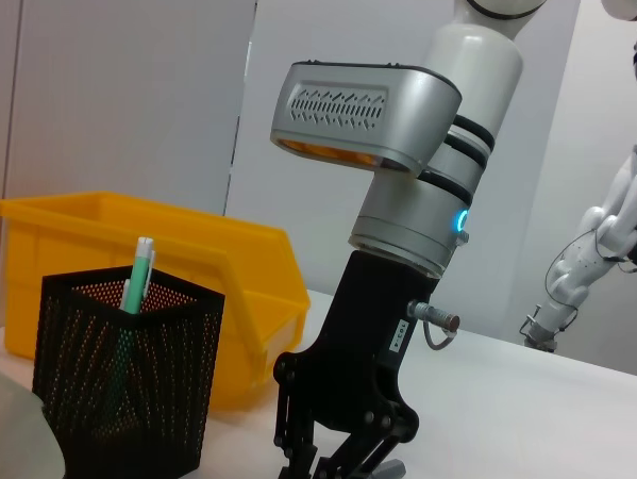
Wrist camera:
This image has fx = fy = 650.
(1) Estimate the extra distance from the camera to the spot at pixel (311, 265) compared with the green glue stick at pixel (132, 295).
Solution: 19.6 in
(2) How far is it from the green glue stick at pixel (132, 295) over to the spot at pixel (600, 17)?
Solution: 86.7 in
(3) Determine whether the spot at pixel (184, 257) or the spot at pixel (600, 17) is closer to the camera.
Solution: the spot at pixel (184, 257)
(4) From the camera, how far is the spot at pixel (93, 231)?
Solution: 17.9 in
